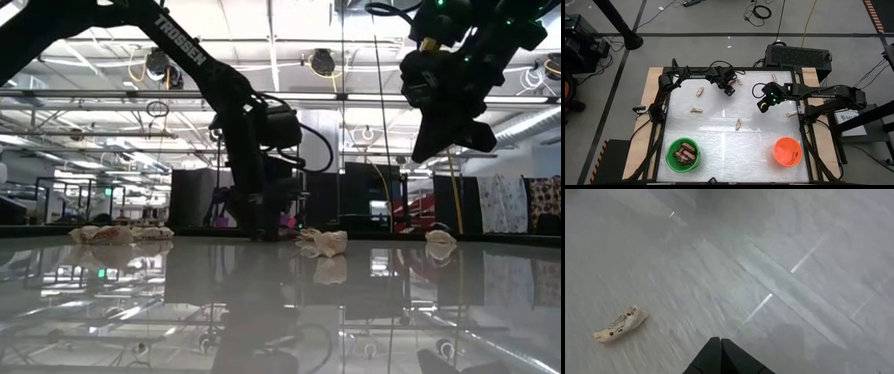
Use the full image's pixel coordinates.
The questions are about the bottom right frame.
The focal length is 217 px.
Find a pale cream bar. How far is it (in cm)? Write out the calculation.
Location: (619, 324)
Edge pixels: (598, 342), (644, 309)
Apparent size = √((644 - 598)² + (342 - 309)²) = 57 px
Real size ≈ 7.1 cm
Depth = focal length × real size / apparent size = 217 × 7.1 / 57 = 27.0 cm
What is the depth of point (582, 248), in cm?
32.0
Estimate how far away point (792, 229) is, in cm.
21.7
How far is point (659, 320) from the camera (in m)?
0.258
